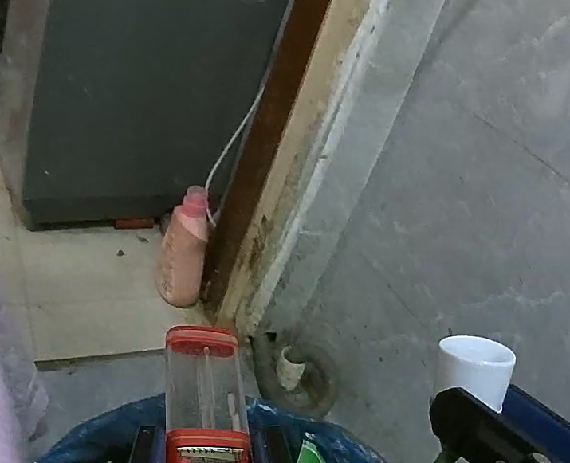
I want to know how far the spot at pixel [41, 247] is from the trash bin near [84, 450]. (in inches) No need to be exact.
32
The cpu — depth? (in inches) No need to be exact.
not in frame
Tell me how much more distant the spot at pixel [165, 13] is than the spot at pixel [468, 417]. (in inches) No need to be exact.
28
In this picture, how far from the camera is the pink bottle? (in inches) No need to be exact.
35
